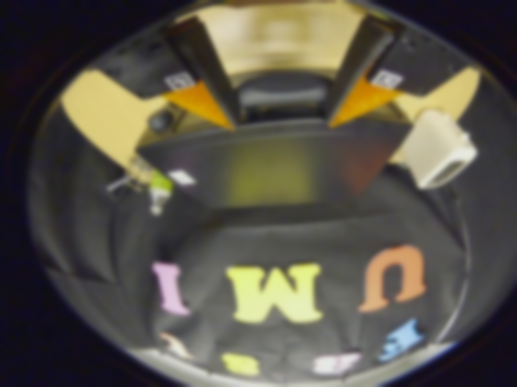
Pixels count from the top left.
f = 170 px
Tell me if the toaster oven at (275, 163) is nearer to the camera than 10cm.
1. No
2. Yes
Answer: 1
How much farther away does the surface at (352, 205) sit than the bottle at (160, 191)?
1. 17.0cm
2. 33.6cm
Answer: 1
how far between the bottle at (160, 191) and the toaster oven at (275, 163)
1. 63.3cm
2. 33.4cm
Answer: 2
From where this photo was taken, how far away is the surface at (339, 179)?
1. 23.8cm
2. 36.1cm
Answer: 1
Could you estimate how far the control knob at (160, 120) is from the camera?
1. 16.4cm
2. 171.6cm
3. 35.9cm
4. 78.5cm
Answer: 1
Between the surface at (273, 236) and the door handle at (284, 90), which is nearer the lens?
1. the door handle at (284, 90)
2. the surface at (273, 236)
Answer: 1
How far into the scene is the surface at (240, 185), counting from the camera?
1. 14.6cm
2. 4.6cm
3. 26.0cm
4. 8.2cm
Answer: 3
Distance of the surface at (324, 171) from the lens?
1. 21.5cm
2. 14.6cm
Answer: 1
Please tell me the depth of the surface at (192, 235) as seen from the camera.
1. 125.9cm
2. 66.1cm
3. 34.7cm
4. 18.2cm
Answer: 2
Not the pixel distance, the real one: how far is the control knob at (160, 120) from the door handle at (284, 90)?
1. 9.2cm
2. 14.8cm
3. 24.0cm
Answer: 2
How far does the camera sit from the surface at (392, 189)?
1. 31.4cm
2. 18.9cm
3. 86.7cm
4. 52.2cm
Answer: 4
